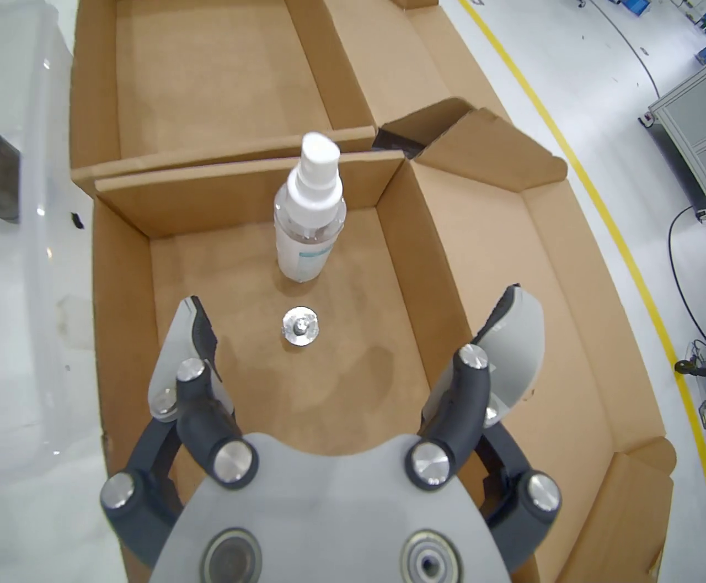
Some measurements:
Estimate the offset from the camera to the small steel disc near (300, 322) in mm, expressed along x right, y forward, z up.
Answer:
(-36, 213, -33)
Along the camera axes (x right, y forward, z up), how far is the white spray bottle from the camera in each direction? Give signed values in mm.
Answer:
(-16, 122, 35)
